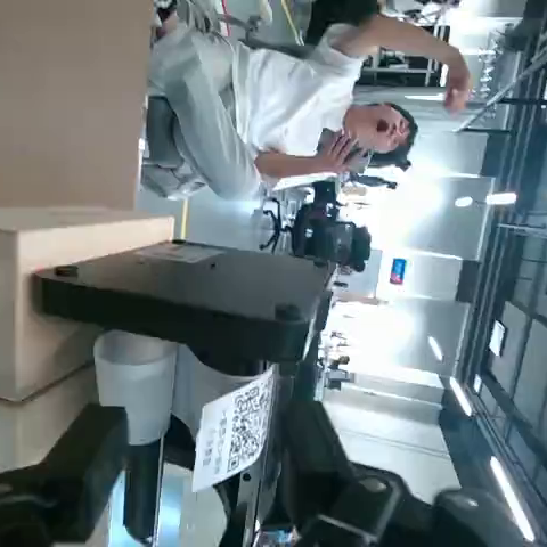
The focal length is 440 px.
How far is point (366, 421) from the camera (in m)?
6.479
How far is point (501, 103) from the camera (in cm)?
580.6
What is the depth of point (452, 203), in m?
6.083
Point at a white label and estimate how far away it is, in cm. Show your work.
Location: (181, 253)
Endpoints: (138, 251), (215, 255)
Size in the image = √((215 − 138)² + (255 − 251)²) = 77 px
Physical size ≈ 6.1 cm
Depth = focal length × physical size ÷ size in the image = 440 × 6.1 ÷ 77 = 34.9 cm
